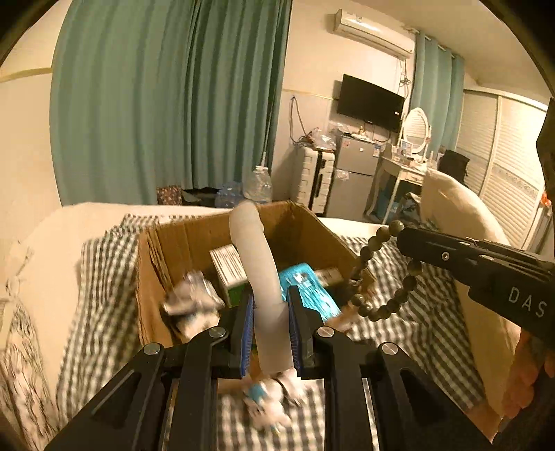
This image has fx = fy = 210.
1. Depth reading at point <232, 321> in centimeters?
9 cm
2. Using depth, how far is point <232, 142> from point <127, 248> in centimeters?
188 cm
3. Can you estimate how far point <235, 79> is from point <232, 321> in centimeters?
220 cm
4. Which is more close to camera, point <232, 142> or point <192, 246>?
point <192, 246>
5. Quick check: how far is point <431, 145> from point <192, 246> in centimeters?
265 cm
